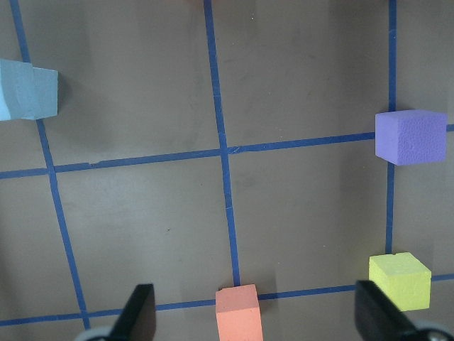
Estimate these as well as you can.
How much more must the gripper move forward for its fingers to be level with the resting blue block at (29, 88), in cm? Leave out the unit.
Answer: 23.1
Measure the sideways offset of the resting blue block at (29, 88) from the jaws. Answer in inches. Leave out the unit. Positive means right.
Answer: -9.6
